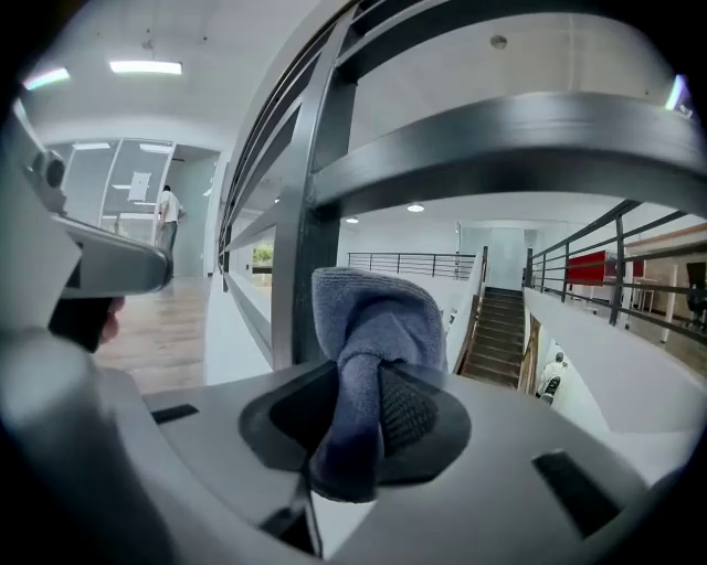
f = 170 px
Input: Which object has the greater depth, pixel (401, 243) or pixel (497, 360)?
Output: Pixel (401, 243)
Input: Is the camera more than 5 m away from pixel (391, 231)? Return a boolean.
Output: True
Input: Could you work out the distance between pixel (394, 126) and pixel (488, 305)?
Output: 5.04 m
